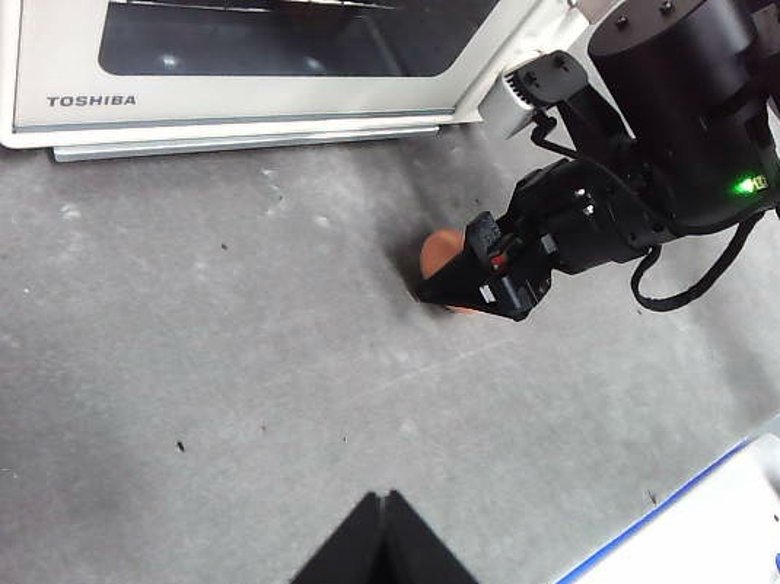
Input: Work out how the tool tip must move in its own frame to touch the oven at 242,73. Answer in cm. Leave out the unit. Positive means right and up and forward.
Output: -7.4, 8.5, 26.8
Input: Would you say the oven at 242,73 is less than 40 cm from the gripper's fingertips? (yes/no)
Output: yes
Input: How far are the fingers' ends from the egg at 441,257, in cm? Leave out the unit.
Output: 32.2
